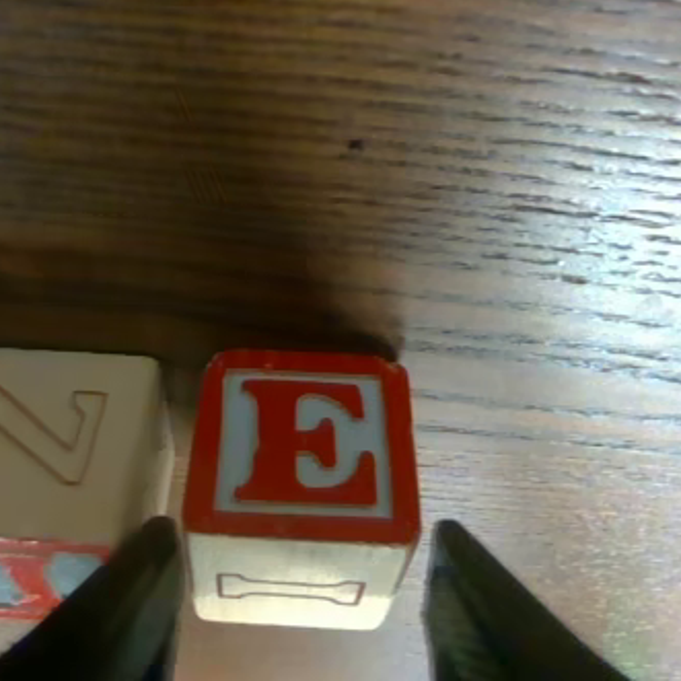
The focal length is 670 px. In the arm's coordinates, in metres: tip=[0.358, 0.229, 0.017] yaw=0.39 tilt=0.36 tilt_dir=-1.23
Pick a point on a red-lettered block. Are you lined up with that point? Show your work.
Red-lettered block: at (299, 498)
Spot straight below the gripper: (299, 553)
Gap right in the image ≈ 0.001 m
Gap up in the image ≈ 0.015 m
Image right, in the arm's axes = (cos(yaw), sin(yaw)) = (cos(0.39), sin(0.39)) = (0.925, 0.380)
Image up, in the arm's axes = (-sin(yaw), cos(yaw)) = (-0.380, 0.925)
Move = gap right × image right + gap up × image up = 0.001 × (0.925, 0.380) + 0.015 × (-0.380, 0.925) = (-0.005, 0.014) m
Target = tip + move = (0.358, 0.229) + (-0.005, 0.014) = (0.353, 0.243) m
Distance to move = √((-0.005)² + 0.014²) = 0.015 m
Lined up (within 0.02 m)? 0.015 < 0.02, so yes
